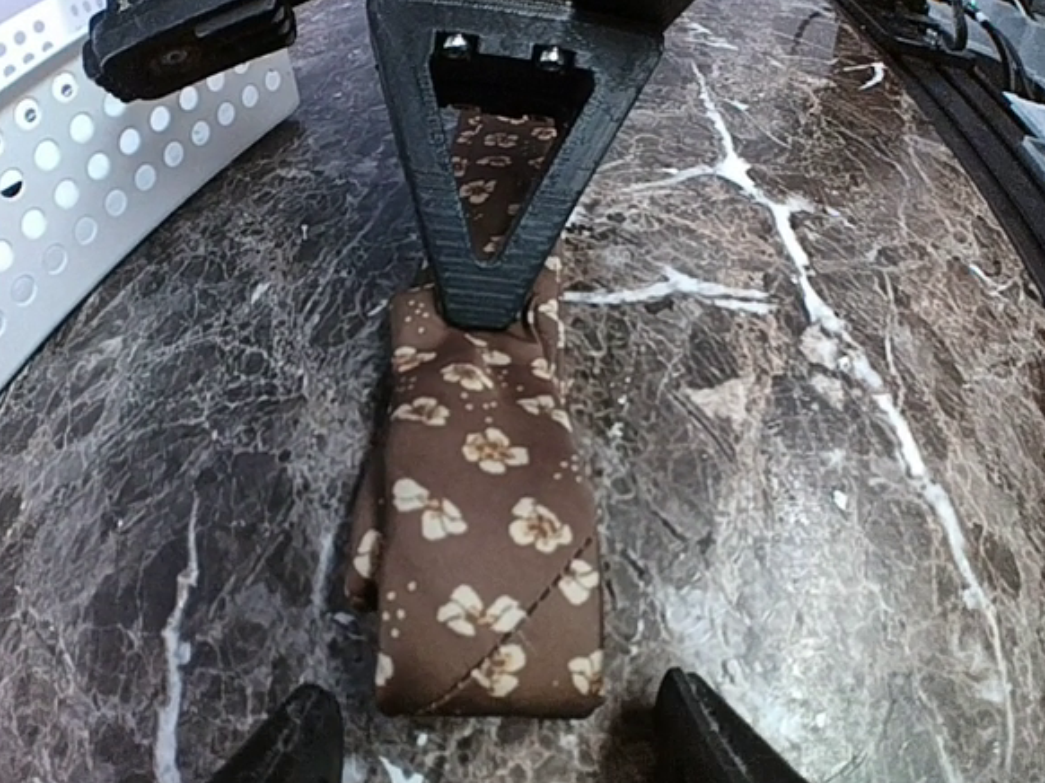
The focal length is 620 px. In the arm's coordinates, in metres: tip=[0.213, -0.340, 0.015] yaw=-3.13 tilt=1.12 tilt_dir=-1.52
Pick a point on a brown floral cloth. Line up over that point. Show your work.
Brown floral cloth: at (474, 563)
Where the gripper would land: (500, 711)
Gap right in the image ≈ -0.003 m
Gap up in the image ≈ 0.018 m
Image right, in the arm's axes = (cos(yaw), sin(yaw)) = (cos(-3.13), sin(-3.13)) = (-1.000, -0.012)
Image up, in the arm's axes = (-sin(yaw), cos(yaw)) = (0.012, -1.000)
Move = gap right × image right + gap up × image up = -0.003 × (-1.000, -0.012) + 0.018 × (0.012, -1.000) = (0.003, -0.018) m
Goal = tip + move = (0.213, -0.340) + (0.003, -0.018) = (0.216, -0.358) m
Length of the move = √(0.003² + (-0.018)²) = 0.018 m
Already lined up (within 0.02 m)? 0.018 < 0.02, so yes
